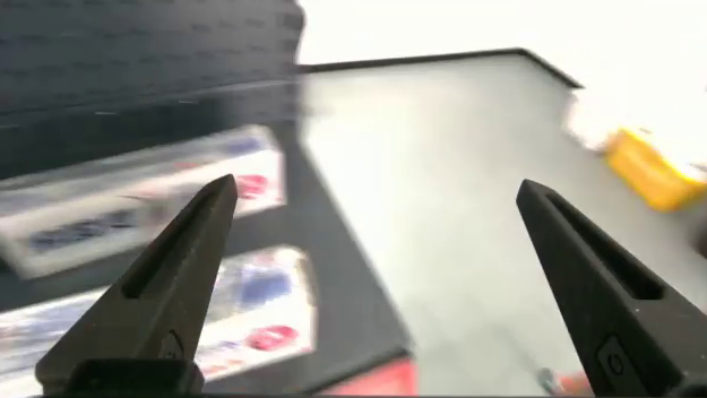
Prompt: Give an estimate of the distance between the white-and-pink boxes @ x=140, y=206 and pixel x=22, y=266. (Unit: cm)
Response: About 8.4 cm

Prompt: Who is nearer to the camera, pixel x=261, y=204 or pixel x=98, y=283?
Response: Pixel x=98, y=283

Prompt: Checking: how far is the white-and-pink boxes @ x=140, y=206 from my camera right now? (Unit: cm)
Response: About 25.8 cm

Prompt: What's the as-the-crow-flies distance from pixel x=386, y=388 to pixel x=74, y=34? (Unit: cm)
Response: About 35.6 cm

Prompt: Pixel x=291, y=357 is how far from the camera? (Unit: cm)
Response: About 25.1 cm

